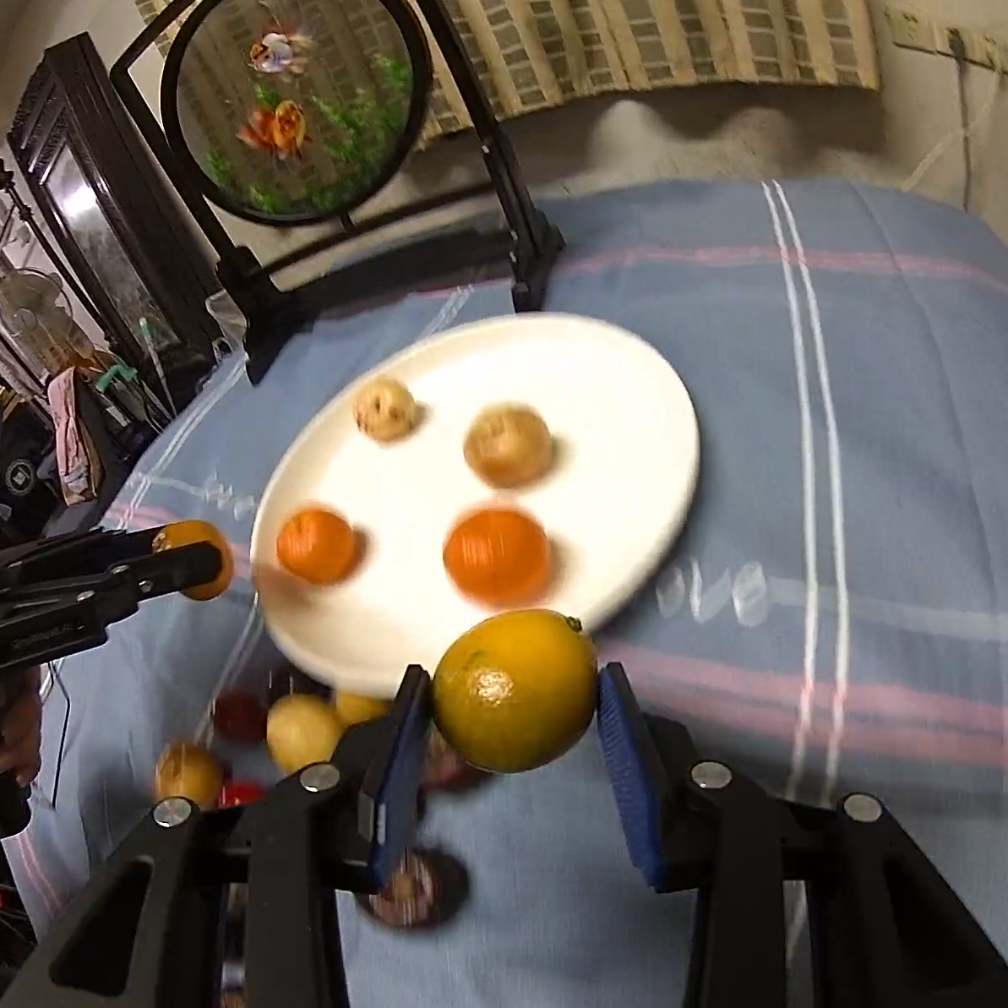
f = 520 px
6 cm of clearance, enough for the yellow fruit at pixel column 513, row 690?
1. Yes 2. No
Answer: 1.
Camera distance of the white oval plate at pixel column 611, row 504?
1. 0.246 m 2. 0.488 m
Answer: 1.
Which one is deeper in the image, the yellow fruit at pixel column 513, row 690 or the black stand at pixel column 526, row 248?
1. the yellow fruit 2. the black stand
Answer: 2.
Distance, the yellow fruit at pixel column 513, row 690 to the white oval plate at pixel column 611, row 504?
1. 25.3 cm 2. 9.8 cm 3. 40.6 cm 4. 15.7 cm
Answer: 4.
